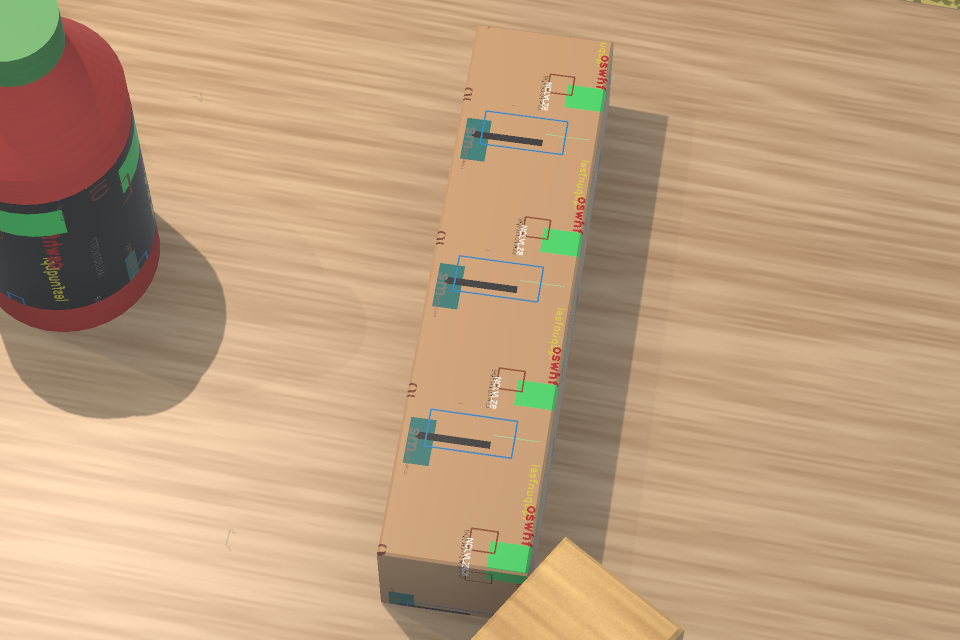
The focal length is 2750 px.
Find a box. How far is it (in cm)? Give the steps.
Position in the image: (496, 324)
Endpoints: (447, 611), (540, 33)
Size in the image = sqrt((540 - 447)^2 + (611 - 33)^2) = 585 px
True size: about 19.1 cm
Depth = focal length * true size / size in the image = 2750 * 19.1 / 585 = 89.8 cm
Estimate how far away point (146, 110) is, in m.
0.918
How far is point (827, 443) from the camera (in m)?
0.860
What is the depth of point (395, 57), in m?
0.927
